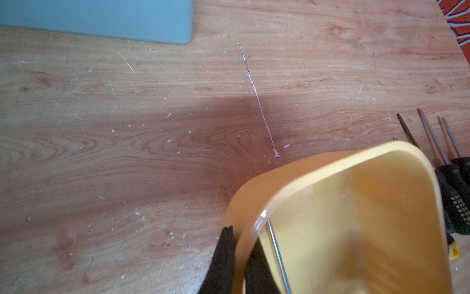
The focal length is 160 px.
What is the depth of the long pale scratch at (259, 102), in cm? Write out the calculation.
Physical size ~ 17.3 cm
Endpoints: (240, 44), (278, 157)
Size in pixels = sqrt((278 - 240)**2 + (157 - 44)**2) = 119 px
Depth = focal length * physical size / size in pixels = 160 * 17.3 / 119 = 23.3 cm
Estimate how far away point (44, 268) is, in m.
0.151
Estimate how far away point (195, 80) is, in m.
0.227
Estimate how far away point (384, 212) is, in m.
0.152
